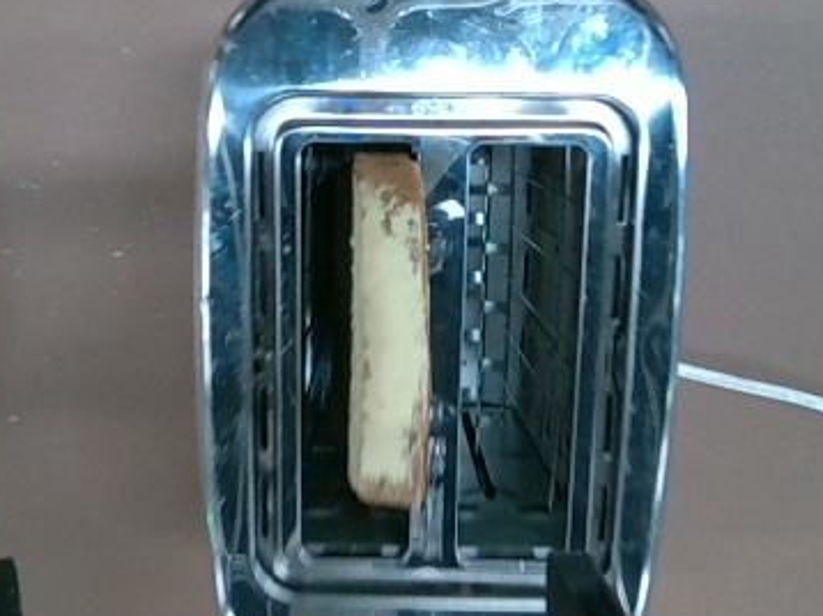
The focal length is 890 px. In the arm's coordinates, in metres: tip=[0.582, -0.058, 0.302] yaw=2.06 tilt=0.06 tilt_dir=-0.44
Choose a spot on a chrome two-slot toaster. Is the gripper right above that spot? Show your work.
Chrome two-slot toaster: pixel (442, 231)
Spot straight below the gripper: (326, 361)
Offset right in the image ≈ 0.038 m
Offset up in the image ≈ 0.046 m
Image right, in the arm's axes = (cos(yaw), sin(yaw)) = (cos(2.06), sin(2.06)) = (-0.470, 0.883)
Image up, in the arm's axes = (-sin(yaw), cos(yaw)) = (-0.883, -0.470)
Move = offset right × image right + offset up × image up = 0.038 × (-0.470, 0.883) + 0.046 × (-0.883, -0.470) = (-0.058, 0.012) m
New position = tip + move = (0.582, -0.058) + (-0.058, 0.012) = (0.524, -0.046) m
Length of the move = √((-0.058)² + 0.012²) = 0.059 m
Lined up (within 0.02 m)? 0.059 ≥ 0.02, so no
